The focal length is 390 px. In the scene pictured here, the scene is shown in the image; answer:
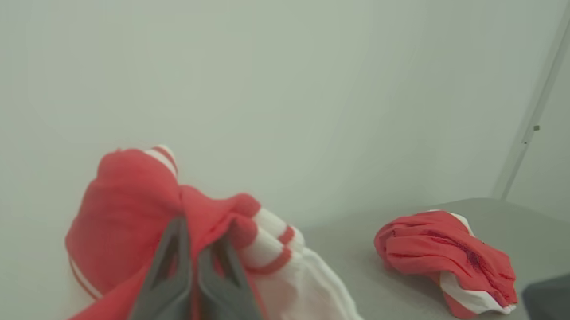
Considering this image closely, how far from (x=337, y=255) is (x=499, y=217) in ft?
1.783

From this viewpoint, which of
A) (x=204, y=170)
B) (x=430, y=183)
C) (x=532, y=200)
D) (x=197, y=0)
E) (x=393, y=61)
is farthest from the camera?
(x=532, y=200)

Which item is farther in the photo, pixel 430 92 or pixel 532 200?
pixel 532 200

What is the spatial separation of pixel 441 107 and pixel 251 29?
745 millimetres

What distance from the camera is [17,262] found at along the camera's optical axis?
0.499m

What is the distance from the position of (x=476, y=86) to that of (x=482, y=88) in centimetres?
5.3

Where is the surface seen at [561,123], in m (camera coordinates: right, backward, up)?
(0.921, -1.527, 0.121)

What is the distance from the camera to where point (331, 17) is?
761 mm

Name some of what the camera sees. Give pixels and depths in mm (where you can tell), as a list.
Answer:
- fabric (137,214)
- seat (551,230): 987 mm

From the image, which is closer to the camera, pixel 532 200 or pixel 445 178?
pixel 445 178

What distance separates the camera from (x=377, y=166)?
1103 mm

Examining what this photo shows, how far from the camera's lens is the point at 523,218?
1033 mm

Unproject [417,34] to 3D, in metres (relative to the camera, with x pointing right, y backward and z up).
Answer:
(0.293, -0.977, 0.283)

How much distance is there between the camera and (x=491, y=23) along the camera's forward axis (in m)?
1.223

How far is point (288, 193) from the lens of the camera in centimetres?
88.0

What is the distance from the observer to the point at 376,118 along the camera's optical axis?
3.293 feet

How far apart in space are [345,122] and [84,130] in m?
0.582

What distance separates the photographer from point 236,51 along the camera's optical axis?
644 mm
